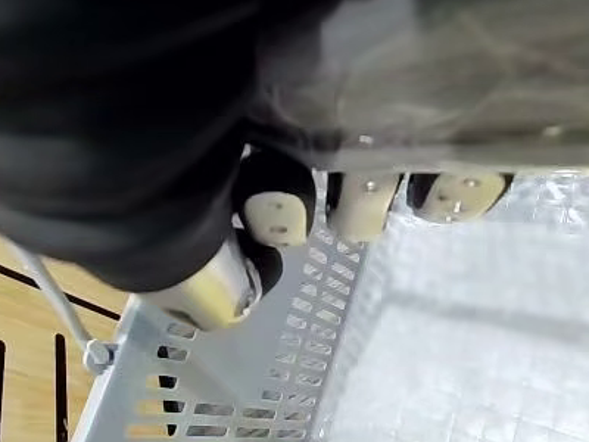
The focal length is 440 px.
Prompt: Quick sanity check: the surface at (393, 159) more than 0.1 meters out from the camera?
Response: No

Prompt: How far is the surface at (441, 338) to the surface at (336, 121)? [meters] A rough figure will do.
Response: 0.27

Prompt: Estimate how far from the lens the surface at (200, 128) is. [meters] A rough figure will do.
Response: 0.06

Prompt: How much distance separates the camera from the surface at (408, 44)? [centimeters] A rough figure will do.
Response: 6

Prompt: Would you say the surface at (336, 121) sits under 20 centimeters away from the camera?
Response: Yes

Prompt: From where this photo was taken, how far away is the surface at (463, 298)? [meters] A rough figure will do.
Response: 0.31

